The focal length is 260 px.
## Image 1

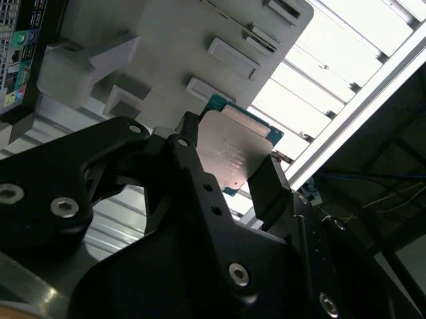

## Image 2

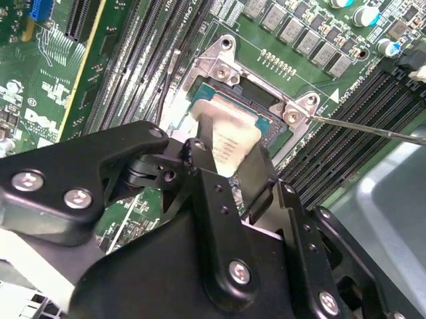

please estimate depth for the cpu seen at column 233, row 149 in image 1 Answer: The camera is 14.5 cm from the cpu seen at column 233, row 149 in image 1.
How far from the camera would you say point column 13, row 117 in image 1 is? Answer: Roughly 28.7 cm.
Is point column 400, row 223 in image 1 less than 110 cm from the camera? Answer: no
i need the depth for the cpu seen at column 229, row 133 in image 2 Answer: Depth: 15.2 cm.
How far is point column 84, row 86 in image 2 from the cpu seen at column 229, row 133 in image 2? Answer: Estimated: 7.9 cm.
